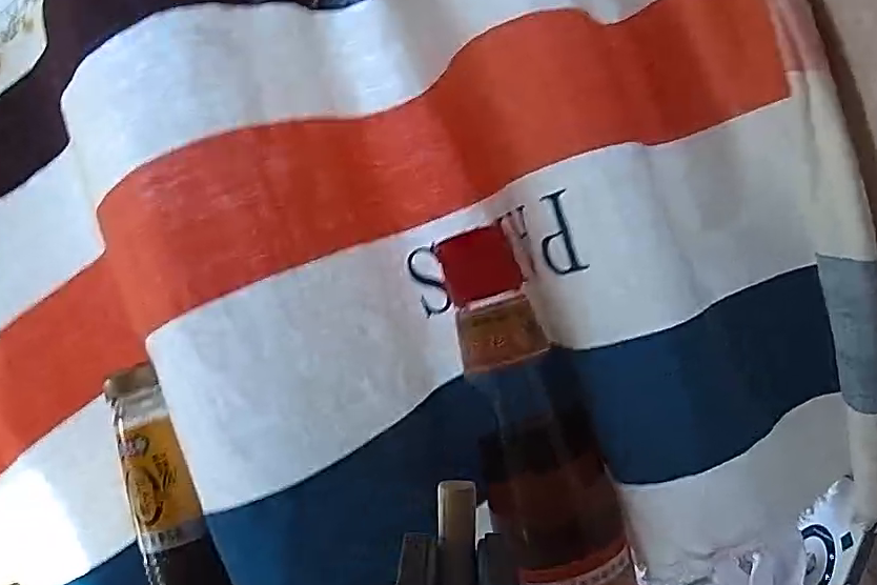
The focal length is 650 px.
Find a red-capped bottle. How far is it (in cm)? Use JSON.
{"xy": [551, 493], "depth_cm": 29.5}
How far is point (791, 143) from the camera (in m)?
0.233
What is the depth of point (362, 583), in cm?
26.0
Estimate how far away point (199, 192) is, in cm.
23.4
